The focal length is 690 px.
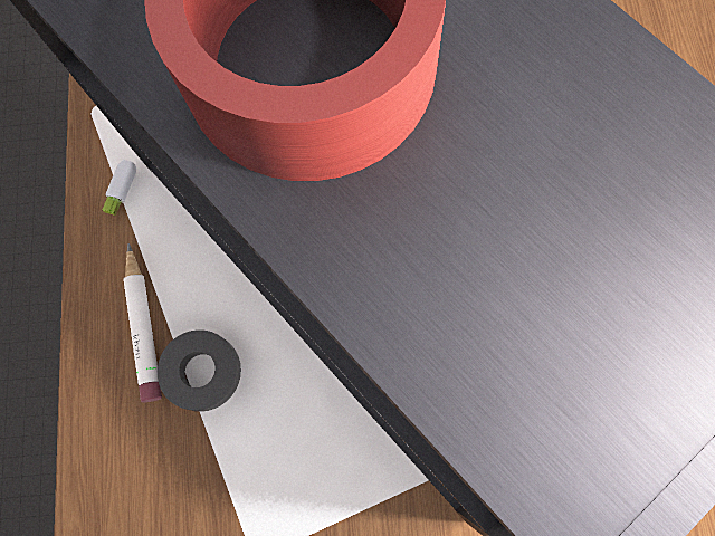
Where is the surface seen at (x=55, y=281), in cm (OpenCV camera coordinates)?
(-69.7, 3.2, 159.4)

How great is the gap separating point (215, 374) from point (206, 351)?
0.074ft

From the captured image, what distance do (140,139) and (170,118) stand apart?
0.705ft

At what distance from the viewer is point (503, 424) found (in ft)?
0.78

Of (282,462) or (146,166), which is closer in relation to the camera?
(282,462)

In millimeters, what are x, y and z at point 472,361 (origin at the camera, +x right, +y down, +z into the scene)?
(41, 33, 245)

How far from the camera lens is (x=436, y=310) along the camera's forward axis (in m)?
0.25

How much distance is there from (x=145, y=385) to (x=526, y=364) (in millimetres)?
444

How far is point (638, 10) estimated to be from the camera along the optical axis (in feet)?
2.32

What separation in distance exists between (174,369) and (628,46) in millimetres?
464

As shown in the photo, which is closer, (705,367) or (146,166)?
(705,367)

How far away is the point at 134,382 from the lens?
0.63 metres

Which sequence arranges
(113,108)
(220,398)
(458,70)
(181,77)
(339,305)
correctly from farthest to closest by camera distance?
(220,398) → (113,108) → (458,70) → (339,305) → (181,77)

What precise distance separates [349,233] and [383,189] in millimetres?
22

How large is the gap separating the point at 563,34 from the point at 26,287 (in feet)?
5.15

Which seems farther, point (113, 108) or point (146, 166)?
point (146, 166)

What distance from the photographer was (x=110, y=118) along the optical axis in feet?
1.89

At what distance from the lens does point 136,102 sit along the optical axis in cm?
27.7

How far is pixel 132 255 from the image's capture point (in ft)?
2.12

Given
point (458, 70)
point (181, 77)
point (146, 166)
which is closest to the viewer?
point (181, 77)

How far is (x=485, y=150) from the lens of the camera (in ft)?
0.87

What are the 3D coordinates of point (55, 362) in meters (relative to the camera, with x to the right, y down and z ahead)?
(-0.676, 0.211, 1.544)

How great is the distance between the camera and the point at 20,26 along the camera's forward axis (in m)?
1.78
